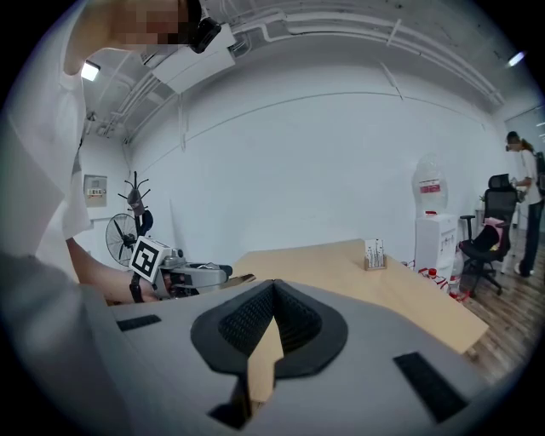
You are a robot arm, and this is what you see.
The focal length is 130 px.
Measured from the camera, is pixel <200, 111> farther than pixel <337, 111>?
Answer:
yes
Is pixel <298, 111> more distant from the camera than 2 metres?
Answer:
no
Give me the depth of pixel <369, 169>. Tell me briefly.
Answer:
0.934 metres or so.
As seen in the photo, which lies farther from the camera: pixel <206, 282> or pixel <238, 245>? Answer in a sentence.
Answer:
My answer is pixel <238, 245>.
